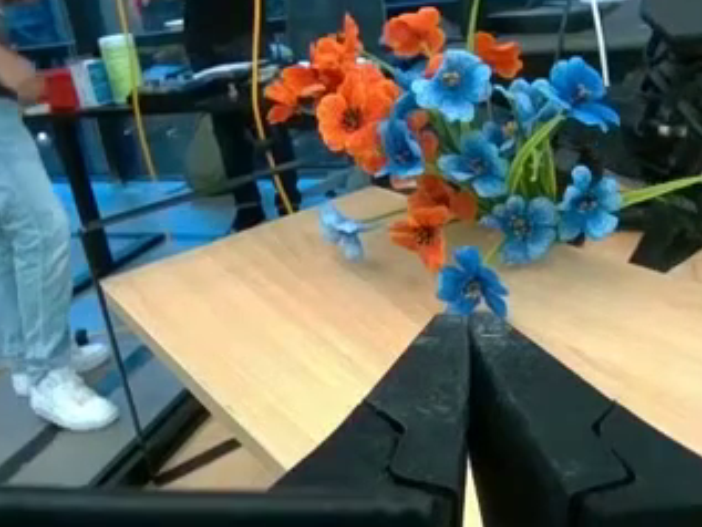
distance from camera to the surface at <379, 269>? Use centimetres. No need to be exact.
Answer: approximately 38cm
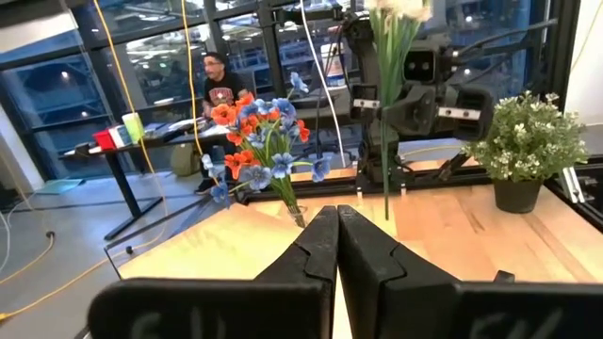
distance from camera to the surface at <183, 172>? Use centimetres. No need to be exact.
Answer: approximately 342cm
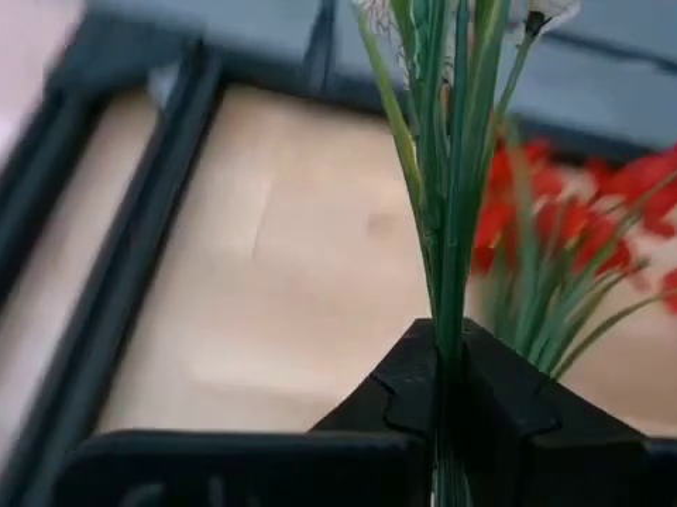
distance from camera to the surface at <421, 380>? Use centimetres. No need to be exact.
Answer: approximately 7cm
